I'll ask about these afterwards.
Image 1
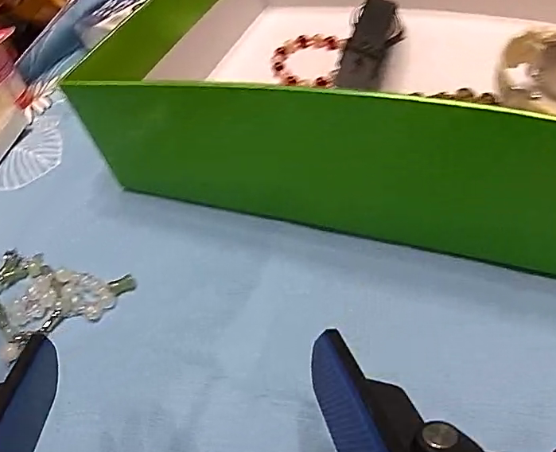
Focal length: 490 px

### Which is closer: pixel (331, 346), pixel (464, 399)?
pixel (331, 346)

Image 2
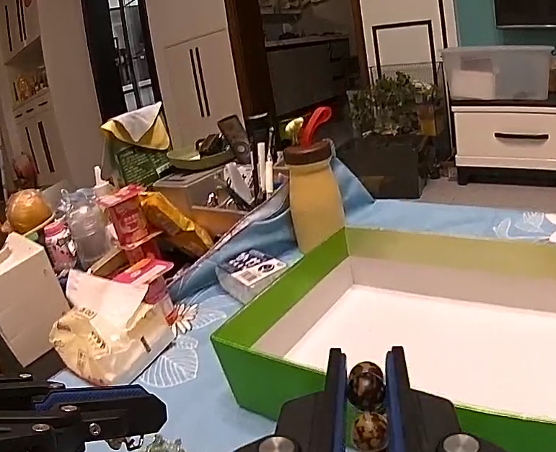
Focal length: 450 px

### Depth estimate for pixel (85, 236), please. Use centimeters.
68.3 cm

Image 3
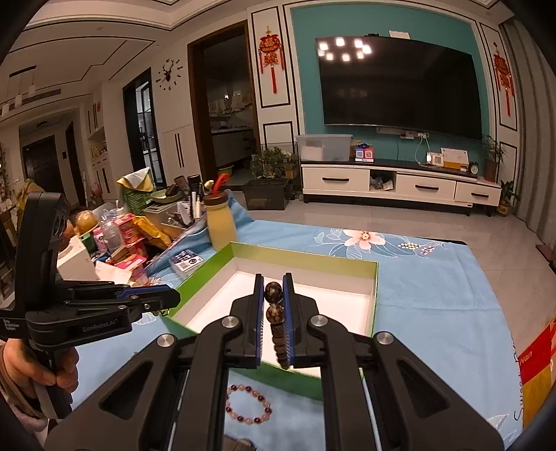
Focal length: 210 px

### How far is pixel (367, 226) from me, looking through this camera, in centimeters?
150.9 cm

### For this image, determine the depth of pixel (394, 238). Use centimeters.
48.6 cm

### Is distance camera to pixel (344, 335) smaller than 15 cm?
yes

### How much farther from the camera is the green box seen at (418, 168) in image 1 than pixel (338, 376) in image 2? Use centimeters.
5.3 cm

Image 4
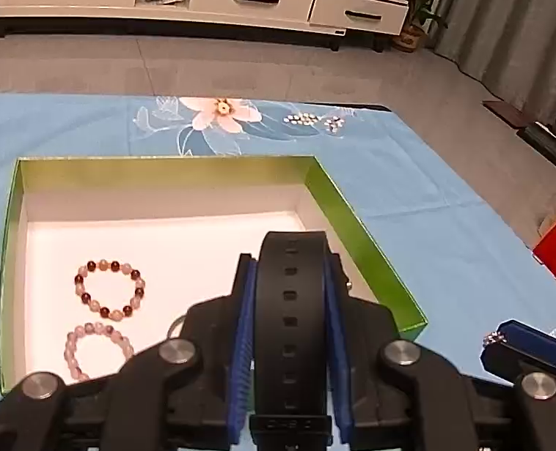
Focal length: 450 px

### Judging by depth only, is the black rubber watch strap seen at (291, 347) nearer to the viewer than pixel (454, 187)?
yes

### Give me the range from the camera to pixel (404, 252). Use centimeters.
47.3 cm

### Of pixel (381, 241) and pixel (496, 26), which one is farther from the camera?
pixel (496, 26)

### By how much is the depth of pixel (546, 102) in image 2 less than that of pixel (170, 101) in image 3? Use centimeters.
81.0 cm

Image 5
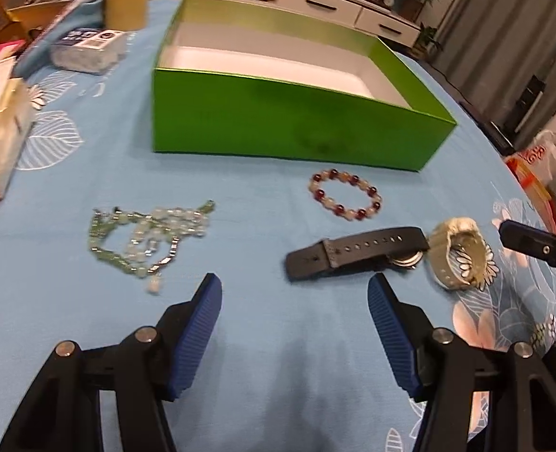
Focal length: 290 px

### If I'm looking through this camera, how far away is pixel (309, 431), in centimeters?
13.4 cm

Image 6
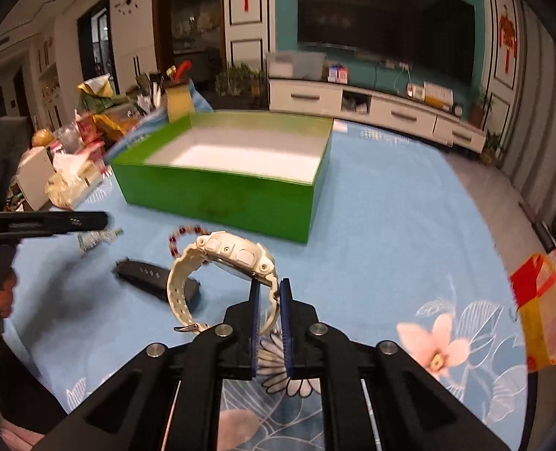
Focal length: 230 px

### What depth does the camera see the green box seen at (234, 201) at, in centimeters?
22.3 cm

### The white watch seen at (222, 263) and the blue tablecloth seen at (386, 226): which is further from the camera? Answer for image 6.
the blue tablecloth

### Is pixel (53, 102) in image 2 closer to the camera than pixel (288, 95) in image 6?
no

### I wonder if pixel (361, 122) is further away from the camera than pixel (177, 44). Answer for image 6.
no

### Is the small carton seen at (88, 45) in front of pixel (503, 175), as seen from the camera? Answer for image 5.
yes

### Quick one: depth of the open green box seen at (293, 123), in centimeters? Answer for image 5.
21.3 cm

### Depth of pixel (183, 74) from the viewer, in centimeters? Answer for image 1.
28.9 cm

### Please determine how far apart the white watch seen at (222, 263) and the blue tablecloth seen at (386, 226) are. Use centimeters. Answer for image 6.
21.4 cm

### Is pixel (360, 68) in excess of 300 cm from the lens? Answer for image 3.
no

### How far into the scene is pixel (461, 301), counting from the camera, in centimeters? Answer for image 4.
43.7 cm

